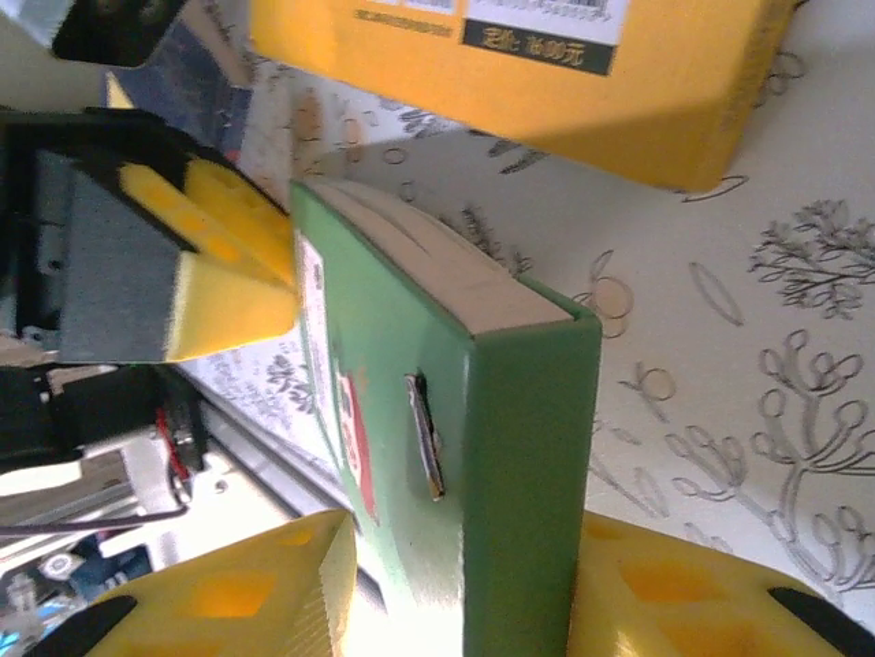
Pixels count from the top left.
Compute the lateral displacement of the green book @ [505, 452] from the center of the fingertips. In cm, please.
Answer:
0.6 cm right
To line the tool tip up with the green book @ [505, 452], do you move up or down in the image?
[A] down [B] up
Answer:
[B]
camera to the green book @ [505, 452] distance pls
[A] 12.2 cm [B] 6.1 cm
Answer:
[B]
